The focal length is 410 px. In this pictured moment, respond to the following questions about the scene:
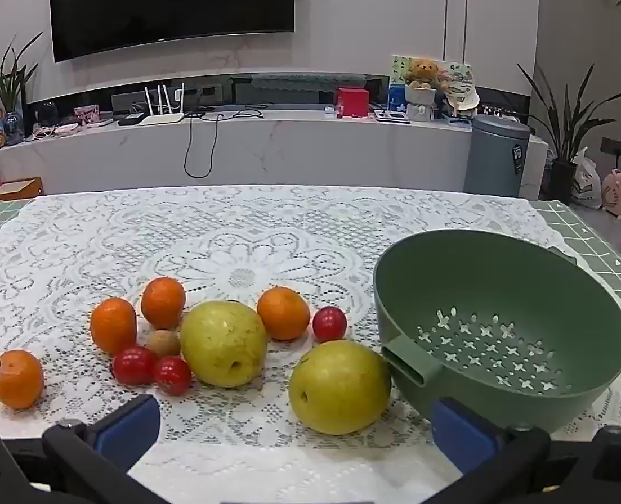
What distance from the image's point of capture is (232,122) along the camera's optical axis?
69.35 inches

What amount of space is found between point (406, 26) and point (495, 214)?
5.073 ft

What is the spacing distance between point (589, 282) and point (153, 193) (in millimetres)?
635

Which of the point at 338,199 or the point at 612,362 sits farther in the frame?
the point at 338,199

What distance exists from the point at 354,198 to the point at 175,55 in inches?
65.10

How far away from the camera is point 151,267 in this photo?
45.5 cm

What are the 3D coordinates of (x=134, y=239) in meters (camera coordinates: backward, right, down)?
(-0.520, -0.229, -0.020)

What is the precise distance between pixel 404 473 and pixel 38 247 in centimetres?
54.2

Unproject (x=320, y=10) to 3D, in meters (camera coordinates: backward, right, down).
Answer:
(-1.740, 0.055, -1.130)

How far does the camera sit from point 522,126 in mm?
1540

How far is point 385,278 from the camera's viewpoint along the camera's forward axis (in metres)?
0.307

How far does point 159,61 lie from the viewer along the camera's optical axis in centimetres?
184.7

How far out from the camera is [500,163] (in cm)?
156.4

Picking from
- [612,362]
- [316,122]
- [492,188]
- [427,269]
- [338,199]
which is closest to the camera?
[612,362]

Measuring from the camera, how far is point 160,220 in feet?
1.881

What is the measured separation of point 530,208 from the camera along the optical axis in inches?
25.63

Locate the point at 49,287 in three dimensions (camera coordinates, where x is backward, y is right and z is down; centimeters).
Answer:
(-41.5, -29.6, 3.3)

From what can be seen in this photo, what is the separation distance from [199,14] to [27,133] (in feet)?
3.879

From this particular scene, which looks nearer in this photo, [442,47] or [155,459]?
[155,459]

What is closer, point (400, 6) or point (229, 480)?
point (229, 480)

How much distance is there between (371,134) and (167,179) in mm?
943

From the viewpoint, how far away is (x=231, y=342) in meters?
0.273

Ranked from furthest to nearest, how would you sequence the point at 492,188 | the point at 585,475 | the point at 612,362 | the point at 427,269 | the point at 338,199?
1. the point at 492,188
2. the point at 338,199
3. the point at 427,269
4. the point at 612,362
5. the point at 585,475
